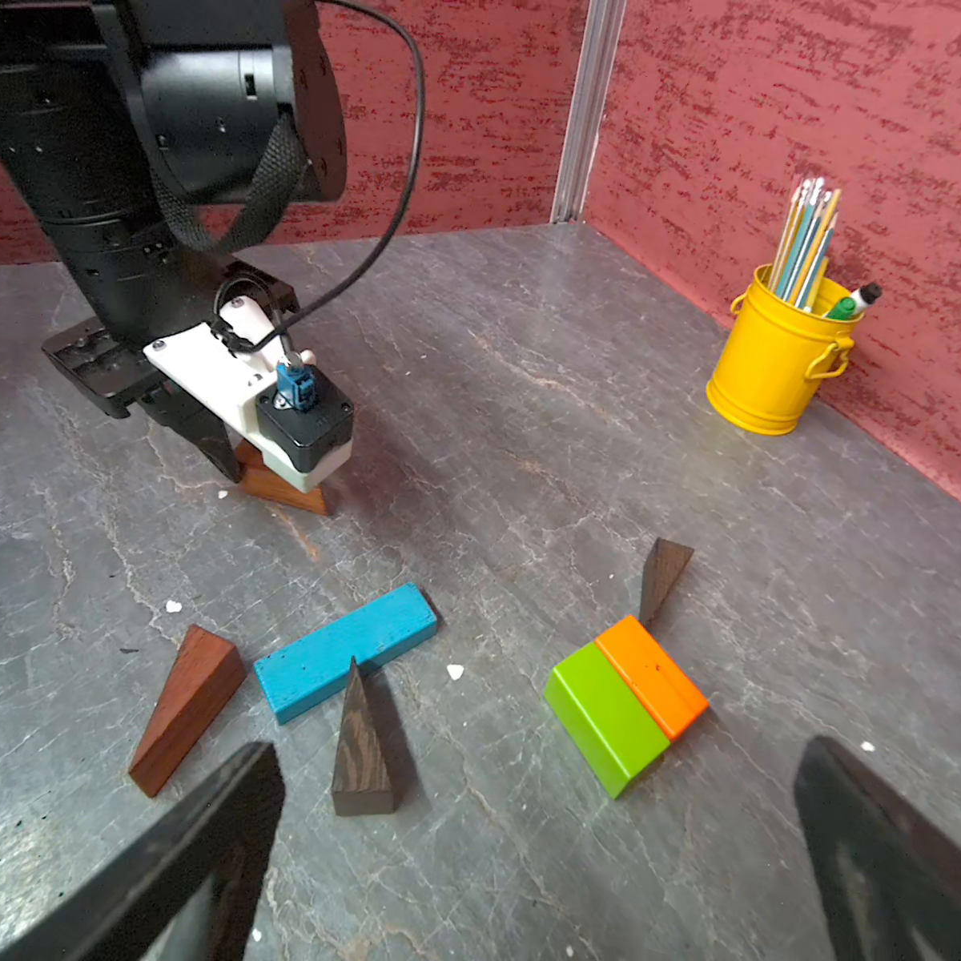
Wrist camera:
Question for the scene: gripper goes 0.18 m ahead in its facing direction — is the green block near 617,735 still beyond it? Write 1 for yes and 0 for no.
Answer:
0
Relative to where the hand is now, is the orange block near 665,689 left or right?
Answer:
Right.
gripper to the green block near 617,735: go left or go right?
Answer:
Right.
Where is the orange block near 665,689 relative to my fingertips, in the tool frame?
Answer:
Right: 0.068 m / down: 0.133 m / forward: 0.143 m.
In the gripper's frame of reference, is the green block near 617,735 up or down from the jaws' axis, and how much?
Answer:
Down: 0.137 m.
